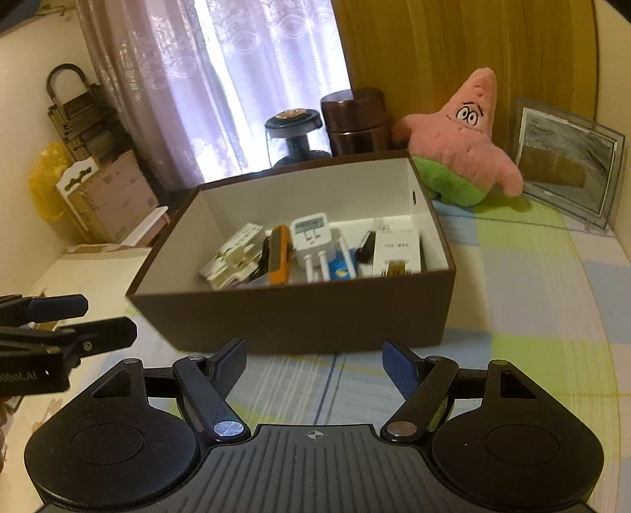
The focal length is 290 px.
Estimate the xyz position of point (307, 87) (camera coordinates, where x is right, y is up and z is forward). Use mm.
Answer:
(-39, 925, 1256)

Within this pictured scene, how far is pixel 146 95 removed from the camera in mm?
1415

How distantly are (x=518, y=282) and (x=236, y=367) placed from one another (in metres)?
0.367

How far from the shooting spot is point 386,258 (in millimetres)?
356

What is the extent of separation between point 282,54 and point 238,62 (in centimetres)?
25.0

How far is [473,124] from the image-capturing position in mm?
380

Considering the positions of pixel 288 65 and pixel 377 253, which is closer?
pixel 377 253

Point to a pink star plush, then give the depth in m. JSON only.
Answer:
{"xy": [465, 146], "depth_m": 0.374}

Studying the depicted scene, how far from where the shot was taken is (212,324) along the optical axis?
30.1cm

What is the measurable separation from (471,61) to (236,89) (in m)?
1.331

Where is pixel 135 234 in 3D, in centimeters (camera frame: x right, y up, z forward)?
(-100.1, 22.2, 142.4)

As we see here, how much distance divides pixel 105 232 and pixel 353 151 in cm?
148.7

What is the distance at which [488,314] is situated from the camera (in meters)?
0.306

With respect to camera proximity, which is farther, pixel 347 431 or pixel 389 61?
pixel 389 61

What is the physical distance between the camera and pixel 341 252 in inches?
16.49

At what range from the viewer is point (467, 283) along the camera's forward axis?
0.345 metres

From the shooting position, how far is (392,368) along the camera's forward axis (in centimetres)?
11.2

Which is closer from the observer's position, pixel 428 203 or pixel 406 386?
pixel 406 386

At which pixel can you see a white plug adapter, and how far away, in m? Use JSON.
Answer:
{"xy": [312, 237], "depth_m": 0.414}
